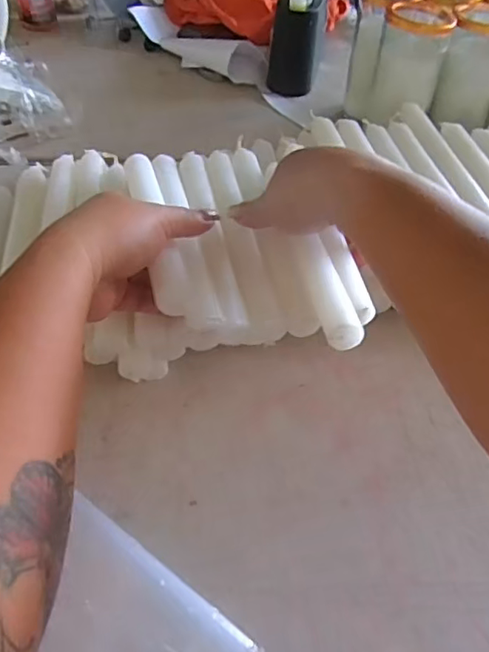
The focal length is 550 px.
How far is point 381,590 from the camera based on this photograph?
32.2 centimetres

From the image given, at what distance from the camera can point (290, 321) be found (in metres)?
0.363

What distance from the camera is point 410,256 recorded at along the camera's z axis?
270 millimetres

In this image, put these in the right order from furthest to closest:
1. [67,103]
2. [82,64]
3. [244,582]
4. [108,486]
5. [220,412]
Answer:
[82,64] → [67,103] → [220,412] → [108,486] → [244,582]

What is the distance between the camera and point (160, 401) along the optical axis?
40.3 cm

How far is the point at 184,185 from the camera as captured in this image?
1.459 feet

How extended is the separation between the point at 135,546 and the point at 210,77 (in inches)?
24.98

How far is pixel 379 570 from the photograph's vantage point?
1.081ft

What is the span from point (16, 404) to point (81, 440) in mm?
151

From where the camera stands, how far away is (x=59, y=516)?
0.742 feet

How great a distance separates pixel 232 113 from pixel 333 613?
600mm

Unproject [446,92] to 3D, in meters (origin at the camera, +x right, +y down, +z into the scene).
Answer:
(0.226, -0.261, 0.613)

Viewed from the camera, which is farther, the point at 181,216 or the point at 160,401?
the point at 160,401

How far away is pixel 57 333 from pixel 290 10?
58.5 cm

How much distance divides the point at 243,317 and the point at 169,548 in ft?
0.480

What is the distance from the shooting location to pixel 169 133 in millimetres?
696

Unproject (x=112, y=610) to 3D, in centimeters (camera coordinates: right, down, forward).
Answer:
(-7.0, 15.1, 29.8)

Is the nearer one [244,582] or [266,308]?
[244,582]

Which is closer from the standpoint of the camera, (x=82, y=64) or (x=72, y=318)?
(x=72, y=318)

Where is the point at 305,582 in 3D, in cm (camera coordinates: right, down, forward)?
(3.6, 15.0, 32.5)

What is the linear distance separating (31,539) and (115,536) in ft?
0.411

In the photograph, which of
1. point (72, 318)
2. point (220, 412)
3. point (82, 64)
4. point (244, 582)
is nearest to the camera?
point (72, 318)

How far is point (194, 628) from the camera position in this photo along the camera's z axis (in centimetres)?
29.7
